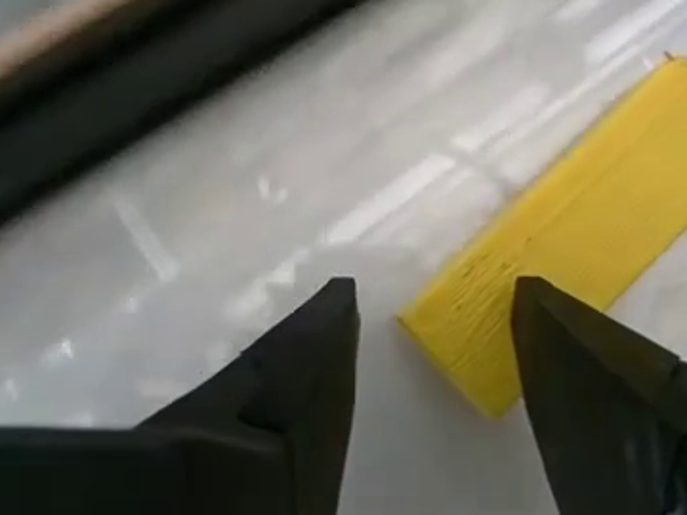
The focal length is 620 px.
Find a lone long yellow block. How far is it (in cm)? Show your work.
Position in the image: (584, 239)
Edge pixels: (532, 181), (632, 281)
Size in pixels = sqrt((632 - 532)^2 + (281 - 181)^2) = 141 px
Real size: about 2.7 cm
Distance from the camera = focal length * real size / size in pixels = 620 * 2.7 / 141 = 11.9 cm
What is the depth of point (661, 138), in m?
0.119
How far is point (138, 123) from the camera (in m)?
0.124
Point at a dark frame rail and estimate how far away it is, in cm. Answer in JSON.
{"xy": [109, 105], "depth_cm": 11.8}
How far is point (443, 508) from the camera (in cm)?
11.8
